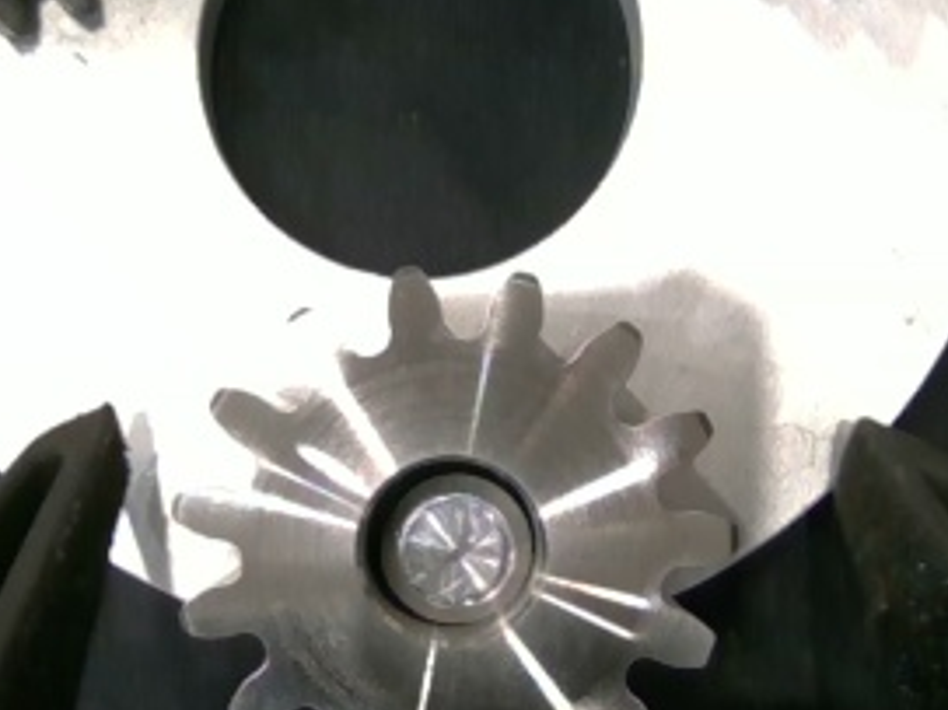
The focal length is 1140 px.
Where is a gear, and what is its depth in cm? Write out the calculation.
Position in the image: (463, 540)
Edge pixels: (232, 706), (666, 417)
Apparent size = √((666 − 232)² + (706 − 417)²) = 521 px
Physical size ≈ 5.0 cm
Depth = focal length × physical size ÷ apparent size = 1140 × 5.0 ÷ 521 = 10.9 cm
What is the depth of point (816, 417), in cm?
13.6
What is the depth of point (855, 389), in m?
0.14
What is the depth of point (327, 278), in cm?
13.3
